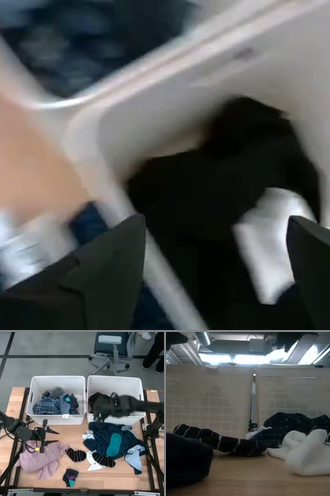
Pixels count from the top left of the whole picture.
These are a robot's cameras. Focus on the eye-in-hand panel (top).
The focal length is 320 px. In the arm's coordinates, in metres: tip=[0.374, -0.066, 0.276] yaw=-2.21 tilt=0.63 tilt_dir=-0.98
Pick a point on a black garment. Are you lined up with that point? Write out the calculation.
Black garment: pixel (211, 185)
Spot straight below the gripper: (144, 244)
Offset right in the image ≈ 0.055 m
Offset up in the image ≈ 0.056 m
Image right, in the arm's axes = (cos(yaw), sin(yaw)) = (cos(-2.21), sin(-2.21)) = (-0.597, -0.803)
Image up, in the arm's axes = (-sin(yaw), cos(yaw)) = (0.803, -0.597)
Move = offset right × image right + offset up × image up = 0.055 × (-0.597, -0.803) + 0.056 × (0.803, -0.597) = (0.012, -0.078) m
Target = tip + move = (0.374, -0.066) + (0.012, -0.078) = (0.386, -0.144) m
Length of the move = √(0.012² + (-0.078)²) = 0.079 m
Lined up (within 0.02 m)? 0.079 ≥ 0.02, so no
